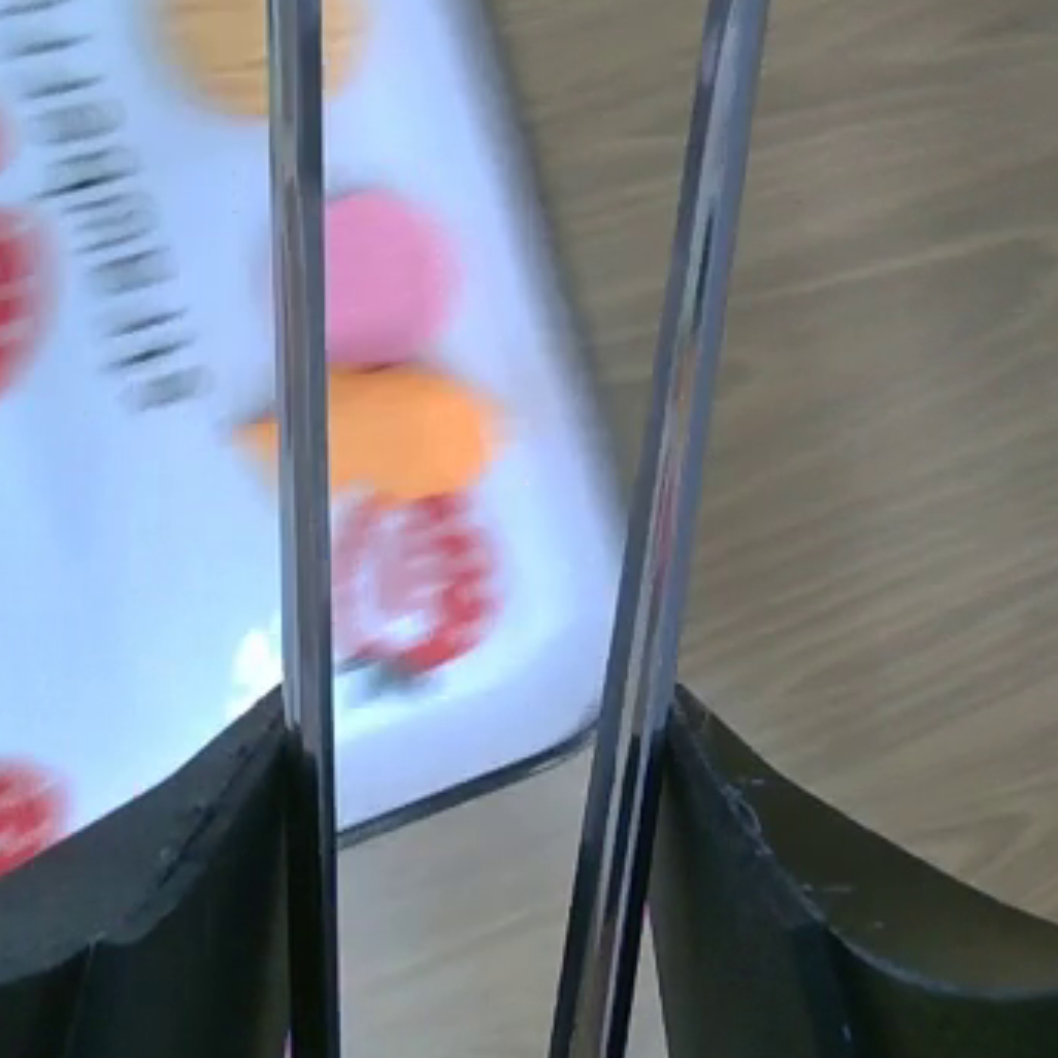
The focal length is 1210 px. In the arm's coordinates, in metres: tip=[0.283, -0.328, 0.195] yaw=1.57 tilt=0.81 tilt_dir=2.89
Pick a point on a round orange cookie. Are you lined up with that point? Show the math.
Round orange cookie: at (208, 10)
Where the gripper would land, going straight down: (316, 569)
Gap right in the image ≈ -0.024 m
Gap up in the image ≈ 0.140 m
Image right, in the arm's axes = (cos(yaw), sin(yaw)) = (cos(1.57), sin(1.57)) = (0.001, 1.000)
Image up, in the arm's axes = (-sin(yaw), cos(yaw)) = (-1.000, 0.001)
Move = gap right × image right + gap up × image up = -0.024 × (0.001, 1.000) + 0.140 × (-1.000, 0.001) = (-0.140, -0.024) m
Goal = tip + move = (0.283, -0.328) + (-0.140, -0.024) = (0.143, -0.352) m
Distance to move = √((-0.140)² + (-0.024)²) = 0.142 m
Lined up (within 0.02 m)? 0.142 ≥ 0.02, so no
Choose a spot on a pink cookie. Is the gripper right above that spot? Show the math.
Pink cookie: at (394, 273)
Where the gripper would land, going straight down: (316, 569)
Gap right in the image ≈ 0.021 m
Gap up in the image ≈ 0.077 m
Image right, in the arm's axes = (cos(yaw), sin(yaw)) = (cos(1.57), sin(1.57)) = (0.001, 1.000)
Image up, in the arm's axes = (-sin(yaw), cos(yaw)) = (-1.000, 0.001)
Move = gap right × image right + gap up × image up = 0.021 × (0.001, 1.000) + 0.077 × (-1.000, 0.001) = (-0.077, 0.021) m
Goal = tip + move = (0.283, -0.328) + (-0.077, 0.021) = (0.206, -0.307) m
Distance to move = √((-0.077)² + 0.021²) = 0.080 m
Lined up (within 0.02 m)? 0.080 ≥ 0.02, so no
